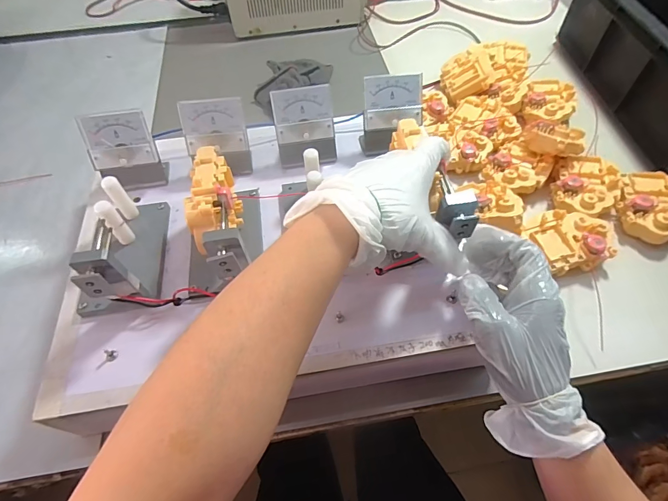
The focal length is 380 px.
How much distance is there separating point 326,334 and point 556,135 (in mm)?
381

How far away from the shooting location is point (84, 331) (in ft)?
1.093

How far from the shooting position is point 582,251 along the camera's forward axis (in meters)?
0.419

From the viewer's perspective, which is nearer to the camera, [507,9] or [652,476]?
[507,9]

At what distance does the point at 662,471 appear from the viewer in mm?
880

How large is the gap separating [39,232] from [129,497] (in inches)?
18.26

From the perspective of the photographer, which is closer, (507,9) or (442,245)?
(442,245)

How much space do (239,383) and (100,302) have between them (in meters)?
0.221

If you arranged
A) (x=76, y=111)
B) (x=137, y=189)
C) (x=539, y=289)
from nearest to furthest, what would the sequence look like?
(x=539, y=289)
(x=137, y=189)
(x=76, y=111)

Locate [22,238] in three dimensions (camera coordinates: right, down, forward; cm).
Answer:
(-39.2, -1.6, 48.2)

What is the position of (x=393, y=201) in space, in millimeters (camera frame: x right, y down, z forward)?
(40, -33, 257)

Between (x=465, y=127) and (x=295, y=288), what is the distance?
1.397ft

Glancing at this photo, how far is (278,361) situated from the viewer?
0.654 feet

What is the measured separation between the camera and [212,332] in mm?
189

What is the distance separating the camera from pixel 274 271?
0.214 metres

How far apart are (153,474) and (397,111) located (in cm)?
38.5

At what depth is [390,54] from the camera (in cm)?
68.4

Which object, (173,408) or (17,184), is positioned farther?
(17,184)

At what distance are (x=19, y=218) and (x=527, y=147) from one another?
669 mm

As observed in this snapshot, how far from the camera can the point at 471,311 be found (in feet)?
0.925

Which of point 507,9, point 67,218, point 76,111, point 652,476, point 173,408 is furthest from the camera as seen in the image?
point 652,476

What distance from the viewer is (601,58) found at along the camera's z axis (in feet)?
1.878

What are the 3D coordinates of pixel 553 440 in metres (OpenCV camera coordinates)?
(0.144, 0.125, 0.252)
